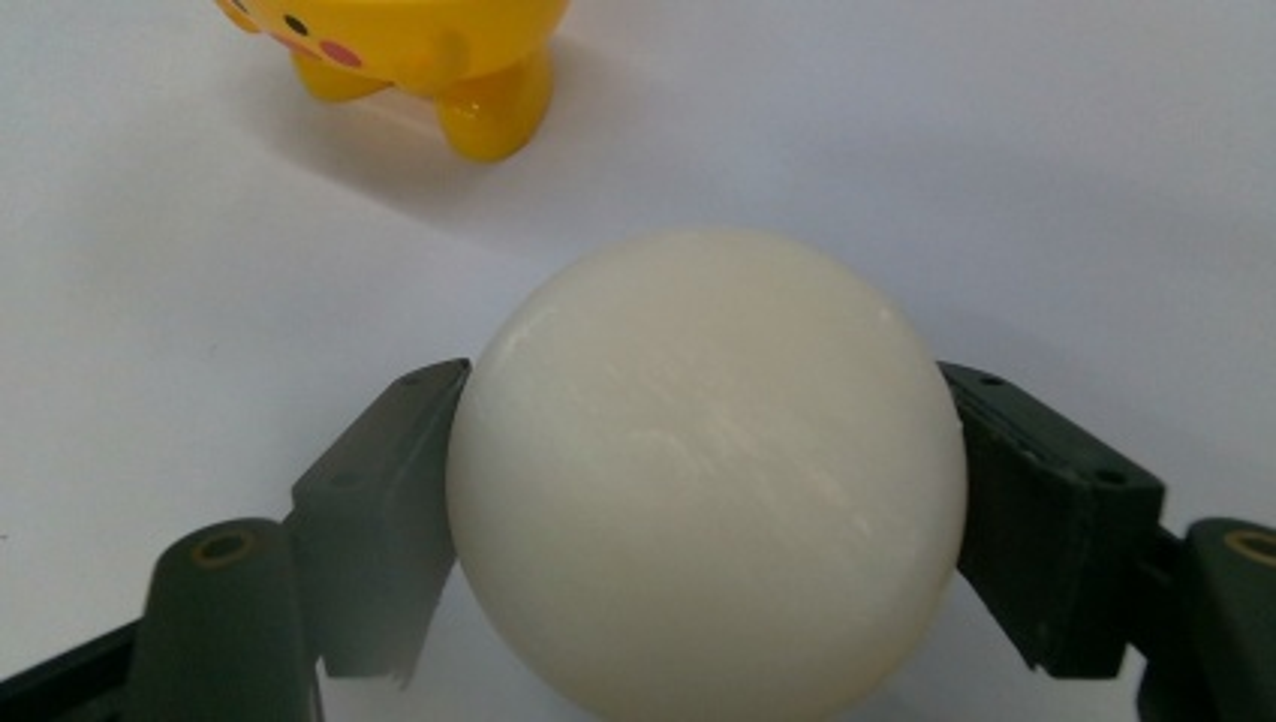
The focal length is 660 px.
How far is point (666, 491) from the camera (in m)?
0.071
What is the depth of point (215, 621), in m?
0.054
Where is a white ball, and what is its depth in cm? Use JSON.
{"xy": [705, 464], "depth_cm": 7.1}
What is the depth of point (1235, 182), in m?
0.158
